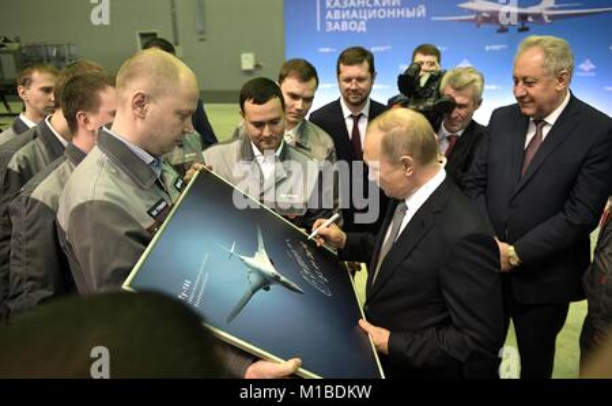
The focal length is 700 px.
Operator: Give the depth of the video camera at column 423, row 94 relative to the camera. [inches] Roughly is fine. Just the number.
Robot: 106
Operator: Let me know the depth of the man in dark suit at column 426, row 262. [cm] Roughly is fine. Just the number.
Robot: 191
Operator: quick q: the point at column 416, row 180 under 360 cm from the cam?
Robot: yes
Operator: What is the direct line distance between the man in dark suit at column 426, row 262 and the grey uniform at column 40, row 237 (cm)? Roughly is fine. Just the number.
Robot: 112
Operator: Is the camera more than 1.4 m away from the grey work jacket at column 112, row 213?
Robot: yes
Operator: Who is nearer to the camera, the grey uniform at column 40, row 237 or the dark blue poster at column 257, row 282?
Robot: dark blue poster
